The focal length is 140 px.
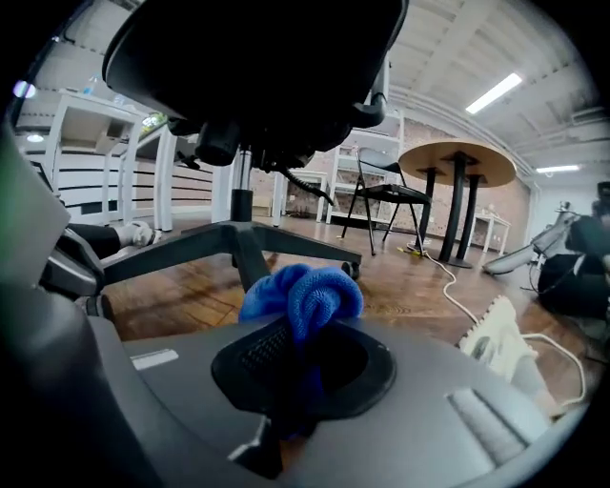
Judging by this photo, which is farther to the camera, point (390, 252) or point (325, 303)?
point (390, 252)

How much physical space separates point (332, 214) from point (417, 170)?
1246 millimetres

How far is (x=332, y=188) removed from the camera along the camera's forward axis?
6.569 feet

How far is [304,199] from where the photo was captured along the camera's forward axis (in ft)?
8.91

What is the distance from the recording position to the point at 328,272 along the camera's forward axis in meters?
0.09

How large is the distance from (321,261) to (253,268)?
0.40m

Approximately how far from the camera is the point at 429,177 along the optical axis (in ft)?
3.29

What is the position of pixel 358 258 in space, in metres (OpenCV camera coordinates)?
(0.154, 0.055, 0.412)

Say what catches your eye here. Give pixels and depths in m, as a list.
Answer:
- blue cloth (305, 294): 0.081 m

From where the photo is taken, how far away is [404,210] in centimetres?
241.1

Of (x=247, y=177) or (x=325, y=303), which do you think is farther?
(x=247, y=177)

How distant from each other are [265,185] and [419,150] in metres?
2.69

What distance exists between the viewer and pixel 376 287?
16.49 inches

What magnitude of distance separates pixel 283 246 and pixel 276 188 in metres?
1.07

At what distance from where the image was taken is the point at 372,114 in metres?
0.22

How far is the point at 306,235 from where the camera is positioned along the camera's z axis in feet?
3.60

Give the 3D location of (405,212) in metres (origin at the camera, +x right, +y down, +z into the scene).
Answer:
(1.880, -0.541, 2.416)

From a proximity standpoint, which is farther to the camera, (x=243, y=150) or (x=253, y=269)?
(x=243, y=150)
